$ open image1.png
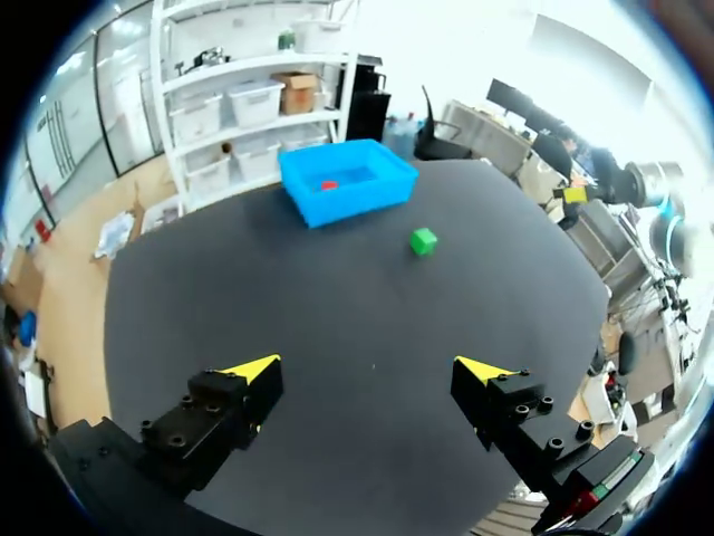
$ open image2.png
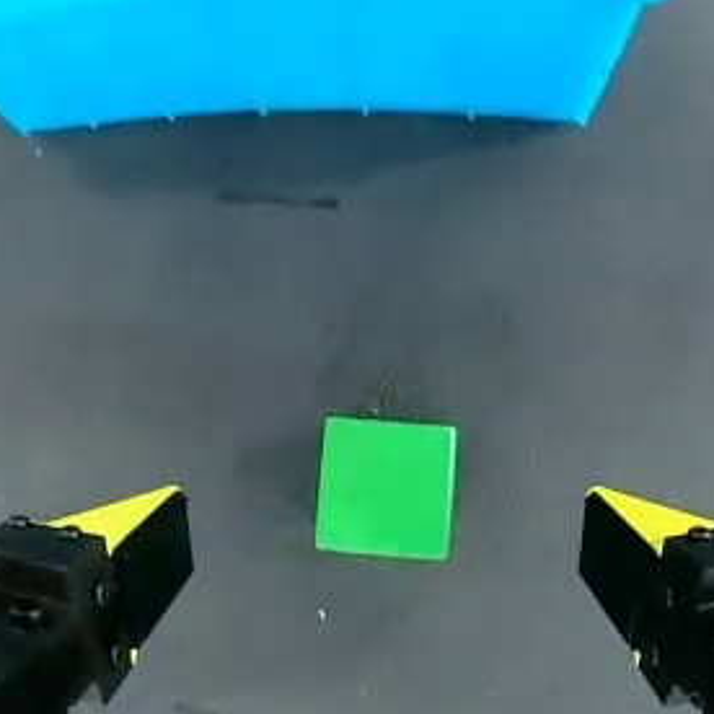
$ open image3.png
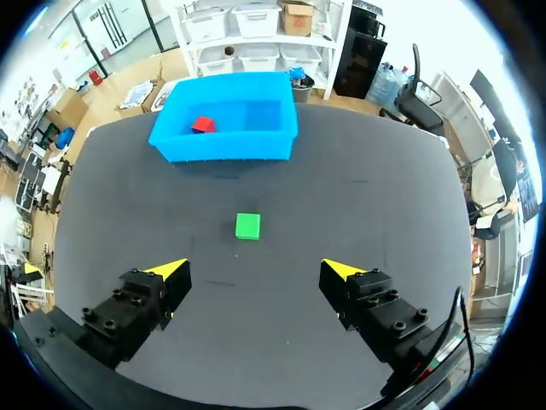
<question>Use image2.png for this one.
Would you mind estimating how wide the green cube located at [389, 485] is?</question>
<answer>About 2.8 centimetres.</answer>
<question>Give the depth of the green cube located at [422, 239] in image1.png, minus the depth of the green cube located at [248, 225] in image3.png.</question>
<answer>14.9 centimetres.</answer>
